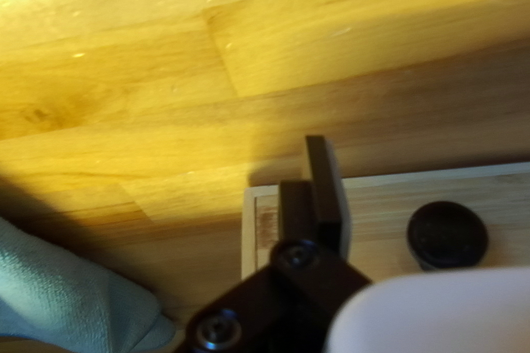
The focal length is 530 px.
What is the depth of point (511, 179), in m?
0.241
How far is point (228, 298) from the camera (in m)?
0.100
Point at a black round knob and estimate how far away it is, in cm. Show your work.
Position in the image: (446, 228)
Edges: (407, 238), (486, 231)
Apparent size = sqrt((486 - 407)**2 + (238 - 231)**2) = 79 px
Physical size ~ 3.0 cm
Depth = focal length * physical size / apparent size = 530 * 3.0 / 79 = 20.1 cm
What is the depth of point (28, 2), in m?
0.171
